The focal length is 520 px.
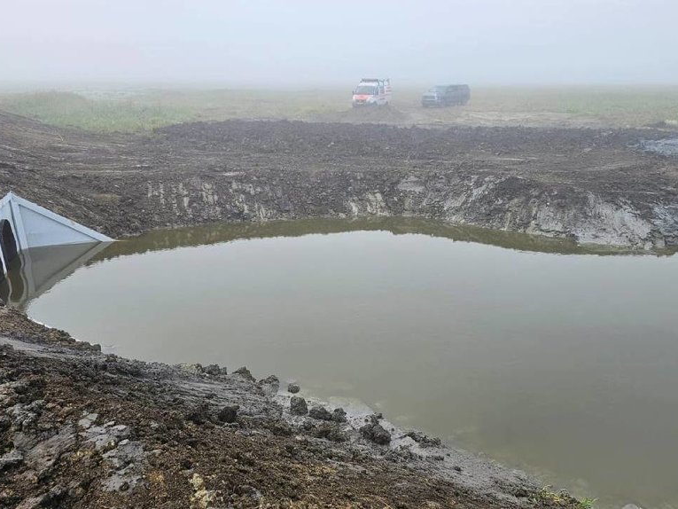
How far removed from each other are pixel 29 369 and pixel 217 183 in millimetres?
13575

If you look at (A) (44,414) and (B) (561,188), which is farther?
(B) (561,188)

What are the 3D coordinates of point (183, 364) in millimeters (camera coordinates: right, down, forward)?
(-2654, 1887, 8987)

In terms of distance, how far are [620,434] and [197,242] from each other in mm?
12468

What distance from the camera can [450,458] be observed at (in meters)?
6.74

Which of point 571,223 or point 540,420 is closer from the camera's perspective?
point 540,420

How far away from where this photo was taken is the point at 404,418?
7760 mm

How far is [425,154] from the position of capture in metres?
23.1

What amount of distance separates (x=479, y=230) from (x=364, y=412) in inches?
412

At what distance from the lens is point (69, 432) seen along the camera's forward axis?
14.9 feet

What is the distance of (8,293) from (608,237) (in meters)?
16.1

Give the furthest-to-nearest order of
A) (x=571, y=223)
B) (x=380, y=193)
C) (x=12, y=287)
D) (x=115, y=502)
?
(x=380, y=193) > (x=571, y=223) > (x=12, y=287) > (x=115, y=502)

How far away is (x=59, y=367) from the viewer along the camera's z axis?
638 centimetres

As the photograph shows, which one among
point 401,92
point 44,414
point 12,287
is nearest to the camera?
point 44,414

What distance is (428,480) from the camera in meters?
5.44

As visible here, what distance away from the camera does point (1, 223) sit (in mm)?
13936

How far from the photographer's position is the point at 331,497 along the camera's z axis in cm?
428

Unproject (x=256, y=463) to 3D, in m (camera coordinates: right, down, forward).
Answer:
(-0.72, 1.82, 4.58)

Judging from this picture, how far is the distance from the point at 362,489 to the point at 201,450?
1441 mm

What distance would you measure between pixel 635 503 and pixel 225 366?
6.32 m

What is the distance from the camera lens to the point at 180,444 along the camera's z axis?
14.9 feet

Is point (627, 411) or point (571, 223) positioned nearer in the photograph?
point (627, 411)

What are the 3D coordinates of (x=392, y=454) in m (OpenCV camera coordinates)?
(0.64, 2.40, 6.29)
